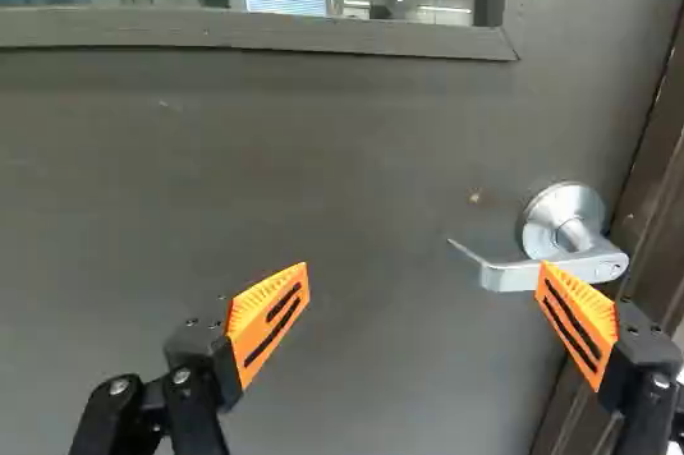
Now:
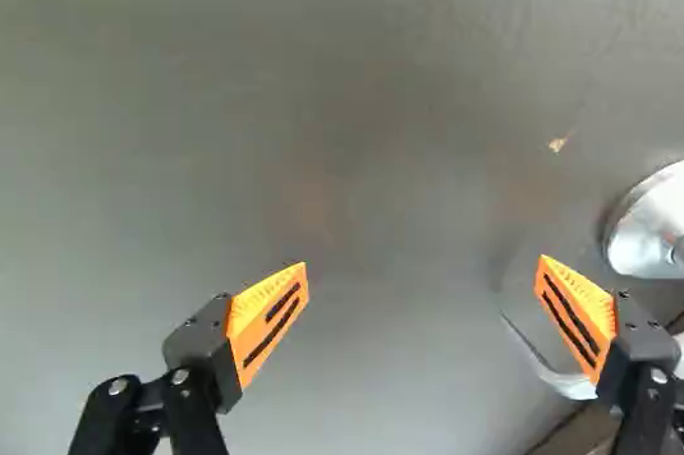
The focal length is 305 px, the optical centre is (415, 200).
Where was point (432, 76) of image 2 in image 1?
[401, 179]
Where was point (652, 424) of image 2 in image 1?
on the gripper
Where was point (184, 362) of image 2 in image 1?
on the gripper
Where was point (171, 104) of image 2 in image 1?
[262, 223]
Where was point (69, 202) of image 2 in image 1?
[186, 298]
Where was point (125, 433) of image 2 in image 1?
on the gripper
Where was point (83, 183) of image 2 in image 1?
[199, 282]
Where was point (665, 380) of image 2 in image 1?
on the gripper
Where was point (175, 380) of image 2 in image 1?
on the gripper
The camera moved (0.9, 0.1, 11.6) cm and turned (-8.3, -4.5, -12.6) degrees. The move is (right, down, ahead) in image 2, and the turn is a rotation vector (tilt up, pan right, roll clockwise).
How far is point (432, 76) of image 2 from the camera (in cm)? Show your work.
Match in image 1: (401, 179)
Lens distortion: small
With the camera's turn undone = (401, 179) rotated by (8.3, 4.5, 12.6) degrees = (435, 134)
Disparity in y = 134 - 76 = 58 px
Pixels from centre = 134 - 200 = -66 px
Depth = (focal length * move down - pixels from centre * move ahead) / disparity = (305 * 0.1 - (-66) * 11.6) / 58 = (30.5 - (-765.6)) / 58 = 796.1 / 58 = 13.7 cm
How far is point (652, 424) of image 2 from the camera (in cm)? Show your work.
Match in image 1: it moves with the camera, so can't triangulate
Depth by eye ≈ 8.9 cm
